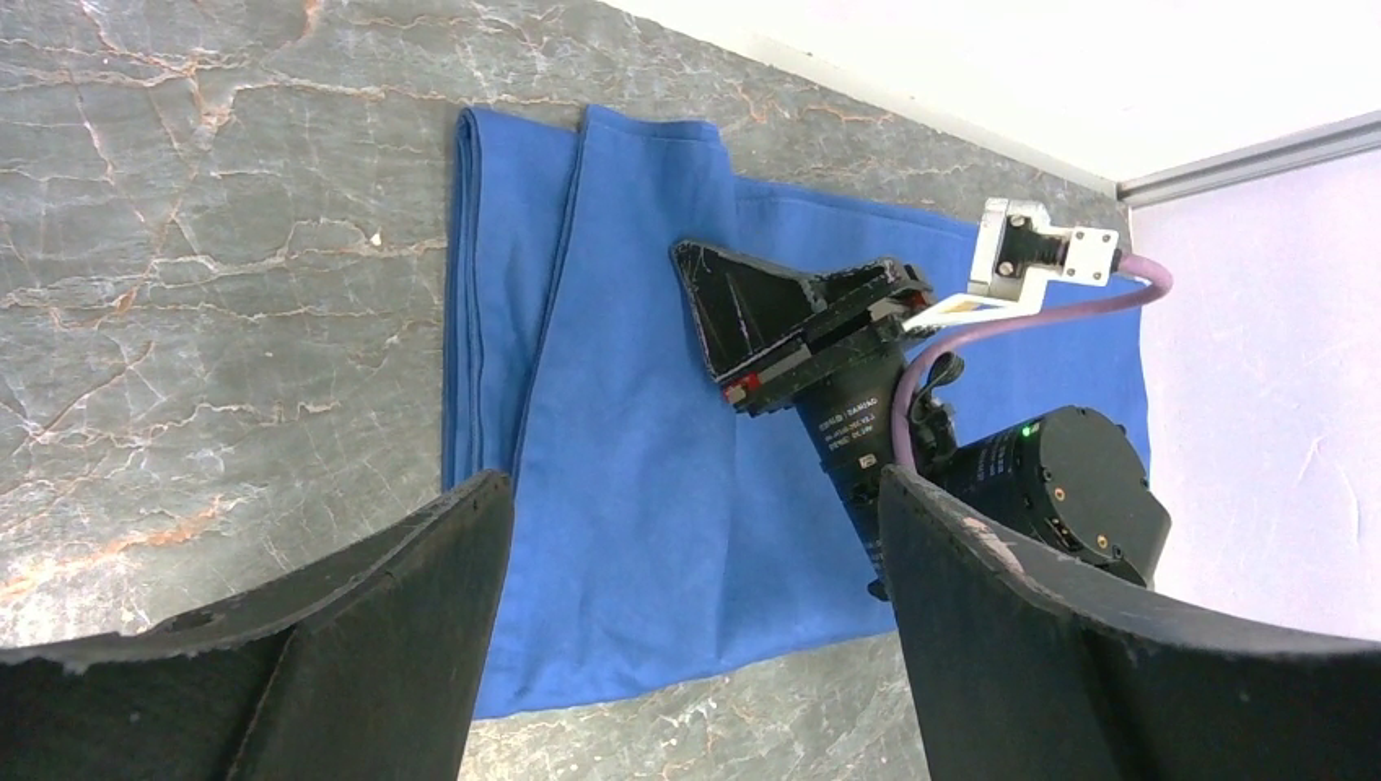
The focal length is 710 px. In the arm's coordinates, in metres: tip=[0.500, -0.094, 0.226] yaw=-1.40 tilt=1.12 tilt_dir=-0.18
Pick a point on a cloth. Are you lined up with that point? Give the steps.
Cloth: at (688, 568)
Spot straight below the gripper: (427, 482)
Gap right in the image ≈ 0.131 m
Gap up in the image ≈ -0.046 m
Image right, in the arm's axes = (cos(yaw), sin(yaw)) = (cos(-1.40), sin(-1.40)) = (0.170, -0.985)
Image up, in the arm's axes = (-sin(yaw), cos(yaw)) = (0.985, 0.170)
Move = gap right × image right + gap up × image up = 0.131 × (0.170, -0.985) + (-0.046) × (0.985, 0.170) = (-0.023, -0.137) m
Target = tip + move = (0.500, -0.094) + (-0.023, -0.137) = (0.477, -0.231) m
Length of the move = √((-0.023)² + (-0.137)²) = 0.139 m
Lined up (within 0.02 m)? 0.139 ≥ 0.02, so no
